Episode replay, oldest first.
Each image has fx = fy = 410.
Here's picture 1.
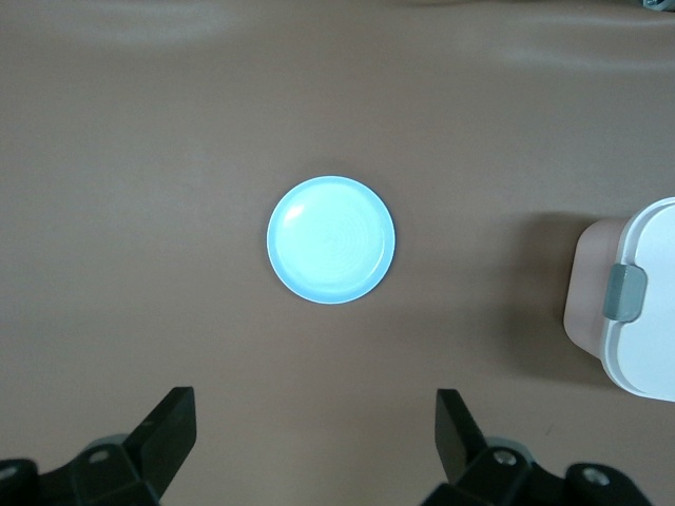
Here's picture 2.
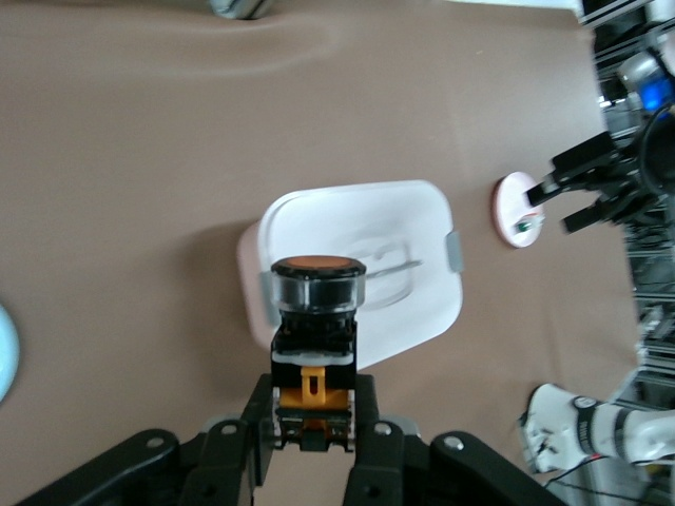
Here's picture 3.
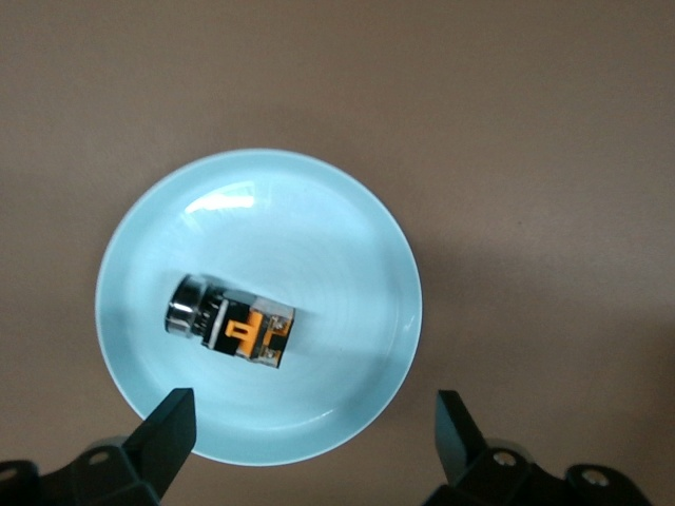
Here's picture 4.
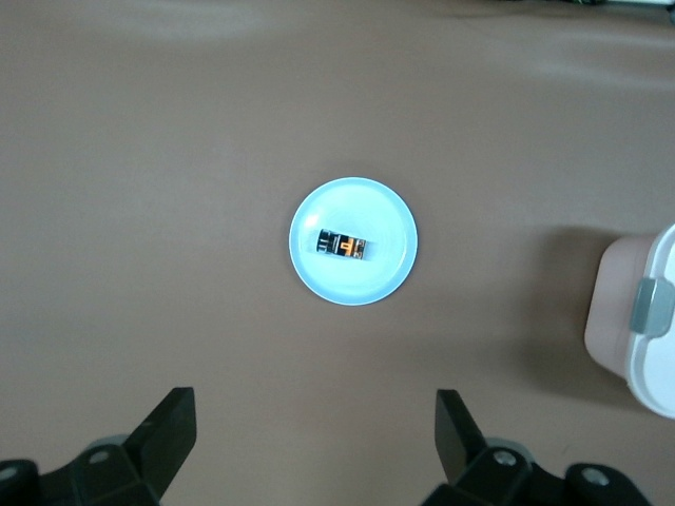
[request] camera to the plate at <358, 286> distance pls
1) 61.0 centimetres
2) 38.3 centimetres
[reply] 1) 61.0 centimetres
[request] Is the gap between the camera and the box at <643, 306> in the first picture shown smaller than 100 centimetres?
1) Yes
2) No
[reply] 1) Yes
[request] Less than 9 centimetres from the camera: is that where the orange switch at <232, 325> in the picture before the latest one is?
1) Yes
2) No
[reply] 2) No
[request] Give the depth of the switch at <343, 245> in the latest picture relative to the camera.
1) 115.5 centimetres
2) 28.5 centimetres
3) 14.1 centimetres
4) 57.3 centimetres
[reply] 4) 57.3 centimetres
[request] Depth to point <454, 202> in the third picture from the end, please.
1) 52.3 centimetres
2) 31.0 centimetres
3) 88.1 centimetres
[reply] 3) 88.1 centimetres
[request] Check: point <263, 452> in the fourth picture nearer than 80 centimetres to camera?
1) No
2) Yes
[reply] 2) Yes
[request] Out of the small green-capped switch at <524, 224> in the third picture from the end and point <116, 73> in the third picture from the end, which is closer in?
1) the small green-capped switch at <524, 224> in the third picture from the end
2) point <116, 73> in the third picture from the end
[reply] 2) point <116, 73> in the third picture from the end
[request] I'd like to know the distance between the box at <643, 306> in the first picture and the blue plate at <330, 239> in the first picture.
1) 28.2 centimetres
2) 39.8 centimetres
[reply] 2) 39.8 centimetres
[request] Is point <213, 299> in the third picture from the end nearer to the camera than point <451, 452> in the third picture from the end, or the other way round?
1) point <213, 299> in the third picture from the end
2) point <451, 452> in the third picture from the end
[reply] 2) point <451, 452> in the third picture from the end
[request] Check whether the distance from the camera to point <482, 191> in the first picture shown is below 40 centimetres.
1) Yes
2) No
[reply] 2) No
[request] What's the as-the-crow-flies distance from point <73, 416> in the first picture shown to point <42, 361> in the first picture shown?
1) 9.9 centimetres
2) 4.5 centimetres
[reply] 1) 9.9 centimetres
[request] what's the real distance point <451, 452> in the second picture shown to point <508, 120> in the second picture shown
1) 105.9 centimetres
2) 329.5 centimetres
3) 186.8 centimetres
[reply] 1) 105.9 centimetres
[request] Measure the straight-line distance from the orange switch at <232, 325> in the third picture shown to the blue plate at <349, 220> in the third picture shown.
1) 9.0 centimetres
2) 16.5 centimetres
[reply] 1) 9.0 centimetres
